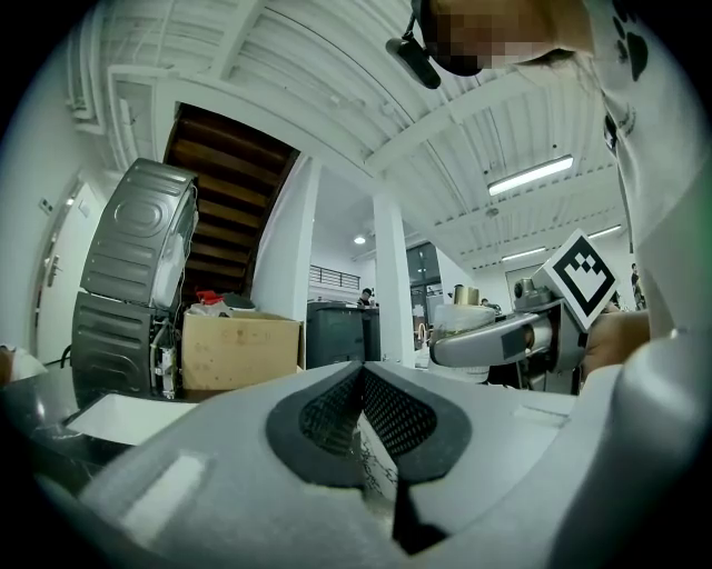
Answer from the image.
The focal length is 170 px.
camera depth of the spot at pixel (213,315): 0.7 m.
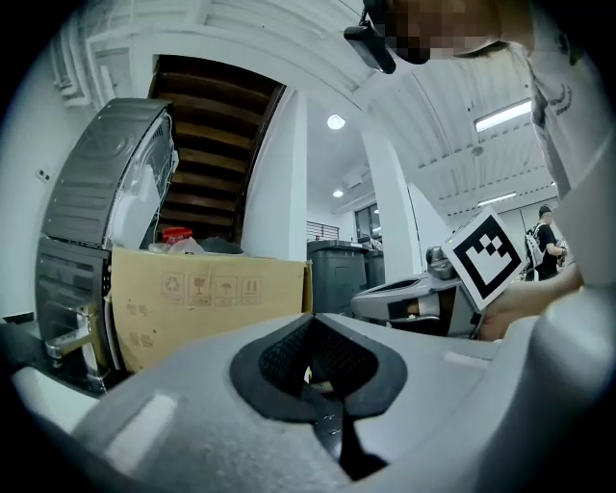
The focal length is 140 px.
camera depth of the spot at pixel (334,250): 0.9 m.
